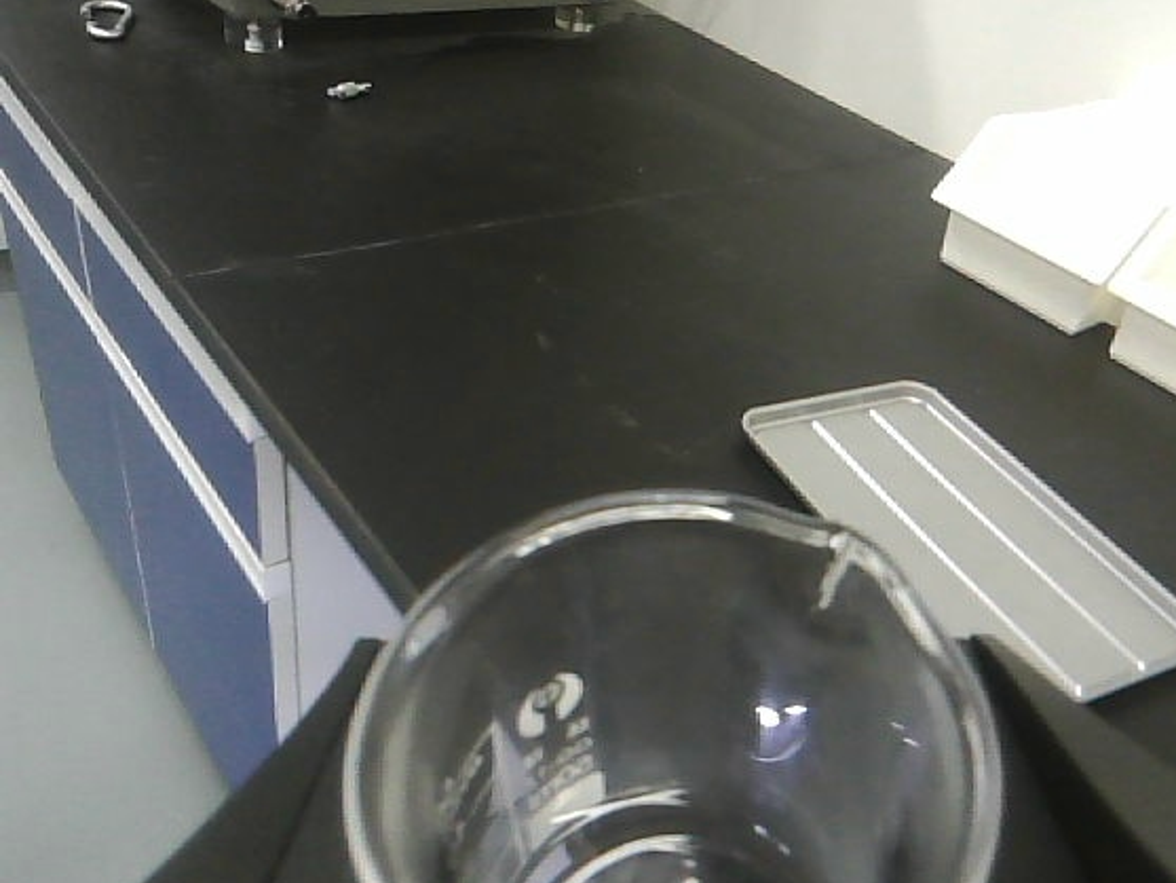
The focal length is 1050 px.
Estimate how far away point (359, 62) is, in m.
1.032
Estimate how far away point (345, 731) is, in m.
0.097
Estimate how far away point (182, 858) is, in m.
0.079
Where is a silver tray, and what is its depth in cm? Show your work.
Position in the image: (1006, 565)
Opposite edges: (812, 400), (1137, 679)
Apparent span = √((1137 − 812)² + (679 − 400)²) = 428 px
Real span ≈ 23.5 cm
Distance from the camera = focal length × real span ÷ apparent span = 1050 × 23.5 ÷ 428 = 57.7 cm
